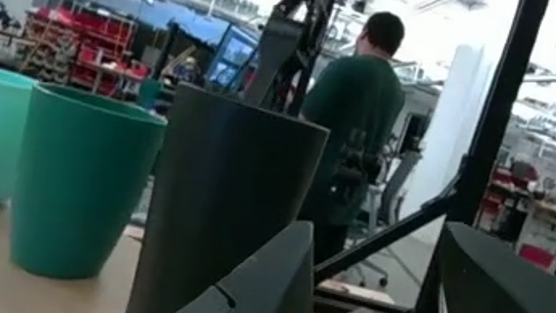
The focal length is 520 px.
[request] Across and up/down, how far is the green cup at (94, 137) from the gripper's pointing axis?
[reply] left: 14.6 cm, down: 3.2 cm
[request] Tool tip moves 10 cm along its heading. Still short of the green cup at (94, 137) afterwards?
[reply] yes
